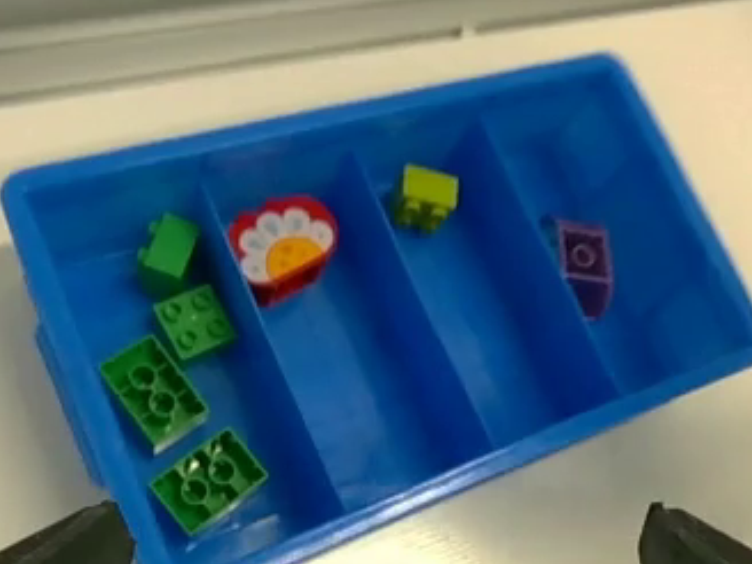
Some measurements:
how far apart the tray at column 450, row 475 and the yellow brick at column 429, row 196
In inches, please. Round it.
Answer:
approximately 7 inches
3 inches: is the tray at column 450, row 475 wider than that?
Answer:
yes
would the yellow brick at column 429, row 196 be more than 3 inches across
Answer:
no
